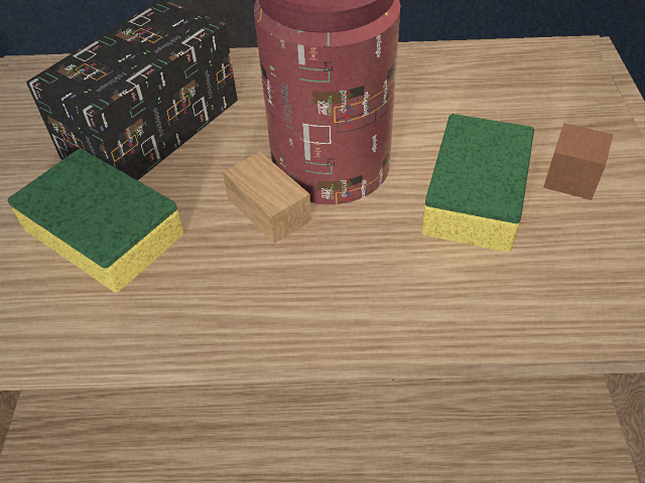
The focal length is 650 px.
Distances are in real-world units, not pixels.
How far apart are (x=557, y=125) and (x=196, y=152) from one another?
270mm

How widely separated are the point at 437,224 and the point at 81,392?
351 millimetres

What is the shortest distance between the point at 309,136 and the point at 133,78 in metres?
0.128

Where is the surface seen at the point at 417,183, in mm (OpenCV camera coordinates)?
(66, -40, 450)

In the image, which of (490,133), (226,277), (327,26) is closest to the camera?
(327,26)

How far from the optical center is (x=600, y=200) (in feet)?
1.424

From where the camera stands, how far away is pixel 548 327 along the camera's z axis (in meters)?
0.370

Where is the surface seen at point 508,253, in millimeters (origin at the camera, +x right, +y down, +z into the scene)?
(117, 7, 407)

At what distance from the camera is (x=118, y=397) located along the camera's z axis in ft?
1.828

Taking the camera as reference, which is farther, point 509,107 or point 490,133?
point 509,107

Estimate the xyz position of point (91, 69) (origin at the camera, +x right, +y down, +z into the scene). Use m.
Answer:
(-0.154, -0.114, 0.431)

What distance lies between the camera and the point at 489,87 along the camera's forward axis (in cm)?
51.9

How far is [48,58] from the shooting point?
1.851 ft

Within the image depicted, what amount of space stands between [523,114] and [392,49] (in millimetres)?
172

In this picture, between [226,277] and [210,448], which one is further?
[210,448]

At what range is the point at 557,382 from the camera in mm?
554

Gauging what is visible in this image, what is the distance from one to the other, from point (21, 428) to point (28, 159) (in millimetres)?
228

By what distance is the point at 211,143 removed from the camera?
1.589 feet

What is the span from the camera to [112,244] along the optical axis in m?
0.382

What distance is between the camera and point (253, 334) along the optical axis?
0.373 meters

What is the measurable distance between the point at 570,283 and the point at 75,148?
1.107 feet

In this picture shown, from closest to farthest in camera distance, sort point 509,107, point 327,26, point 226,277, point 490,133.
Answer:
point 327,26
point 226,277
point 490,133
point 509,107
